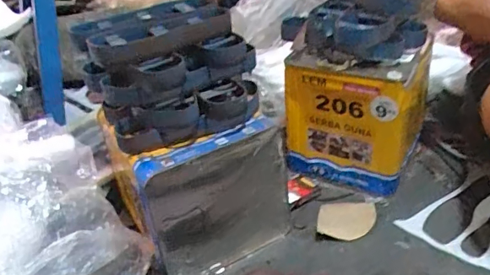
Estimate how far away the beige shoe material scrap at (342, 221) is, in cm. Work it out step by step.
Edge pixels: (316, 221), (376, 221)
Real size ≈ 10.9 cm
Size in pixels = 376 - 316 = 60 px
Focal length ≈ 480 px
Distance from the camera = focal length · real size / size in pixels = 480 · 10.9 / 60 = 87.2 cm
